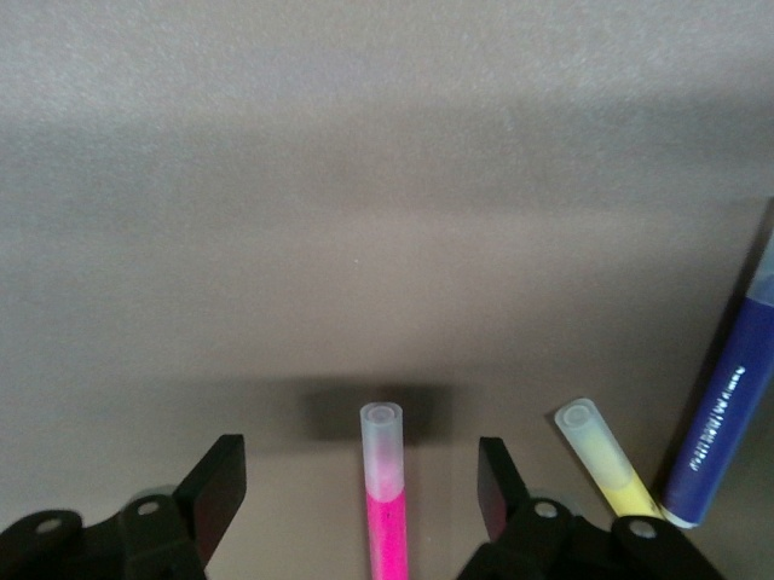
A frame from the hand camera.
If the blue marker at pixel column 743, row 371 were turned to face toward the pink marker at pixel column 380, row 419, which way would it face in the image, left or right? left
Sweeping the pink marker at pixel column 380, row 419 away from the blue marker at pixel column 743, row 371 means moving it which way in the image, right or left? left
